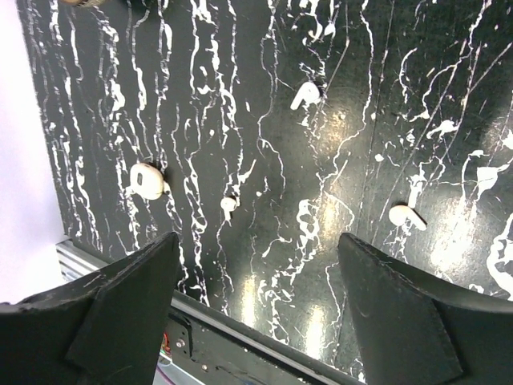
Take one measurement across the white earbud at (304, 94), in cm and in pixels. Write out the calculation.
Actual span ≈ 2.6 cm
Edge pixels: (293, 99), (318, 89)
Span in the image = sqrt((318 - 293)^2 + (99 - 89)^2) = 27 px
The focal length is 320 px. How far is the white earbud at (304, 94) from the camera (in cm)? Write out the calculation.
Depth = focal length * actual span / span in the image = 320 * 2.6 / 27 = 30.8 cm
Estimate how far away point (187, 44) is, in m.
0.349
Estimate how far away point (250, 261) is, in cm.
39.3
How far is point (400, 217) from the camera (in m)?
0.270
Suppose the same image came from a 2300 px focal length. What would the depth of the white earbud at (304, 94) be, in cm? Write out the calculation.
Depth = focal length * actual span / span in the image = 2300 * 2.6 / 27 = 221.5 cm
